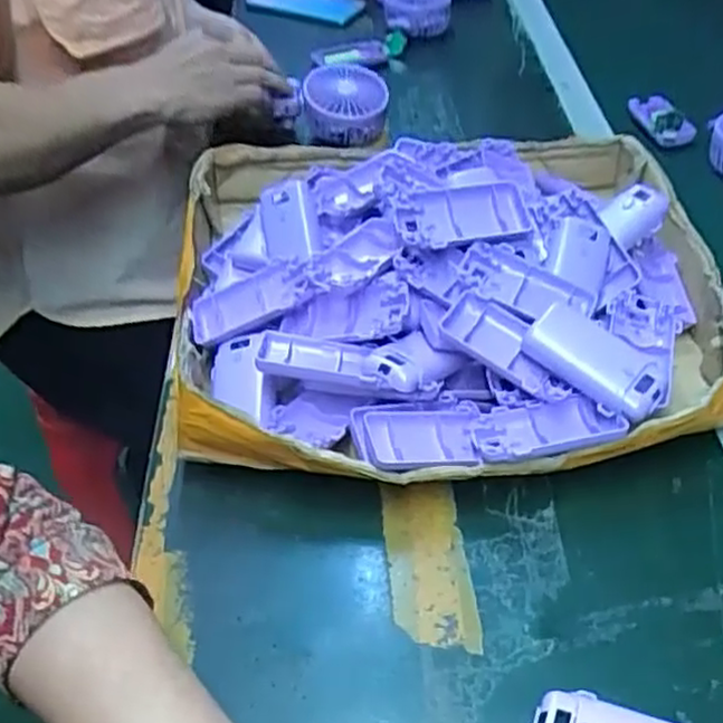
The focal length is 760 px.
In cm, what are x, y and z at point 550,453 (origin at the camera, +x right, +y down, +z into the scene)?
(12.0, 6.1, 46.4)

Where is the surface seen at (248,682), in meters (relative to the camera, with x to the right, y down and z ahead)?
(-0.062, 0.178, 0.397)

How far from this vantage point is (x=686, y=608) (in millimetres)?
413

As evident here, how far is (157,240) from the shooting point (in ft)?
3.06

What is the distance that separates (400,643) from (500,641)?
5.7 cm

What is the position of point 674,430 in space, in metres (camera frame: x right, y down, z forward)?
(0.202, 0.047, 0.470)

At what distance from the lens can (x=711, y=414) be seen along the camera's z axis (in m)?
0.47

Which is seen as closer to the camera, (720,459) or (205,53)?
(720,459)

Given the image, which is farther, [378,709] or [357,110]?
[357,110]

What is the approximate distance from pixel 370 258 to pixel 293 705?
0.32 metres

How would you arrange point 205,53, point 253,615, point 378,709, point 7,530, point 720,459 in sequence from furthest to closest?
point 205,53 → point 720,459 → point 253,615 → point 378,709 → point 7,530

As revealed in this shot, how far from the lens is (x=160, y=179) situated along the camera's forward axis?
0.93 m

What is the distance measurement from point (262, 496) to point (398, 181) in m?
0.27

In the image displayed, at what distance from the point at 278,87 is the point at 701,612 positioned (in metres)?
0.69

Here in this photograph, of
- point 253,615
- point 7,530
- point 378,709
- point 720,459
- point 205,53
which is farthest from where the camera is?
point 205,53

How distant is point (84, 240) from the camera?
927mm

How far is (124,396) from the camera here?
95.3 cm

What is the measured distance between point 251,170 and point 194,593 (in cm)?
44.3

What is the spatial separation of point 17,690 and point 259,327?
0.31 metres

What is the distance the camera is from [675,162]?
91.9 cm

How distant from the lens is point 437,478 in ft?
1.54

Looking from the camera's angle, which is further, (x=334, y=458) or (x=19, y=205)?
(x=19, y=205)

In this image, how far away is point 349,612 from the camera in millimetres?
430
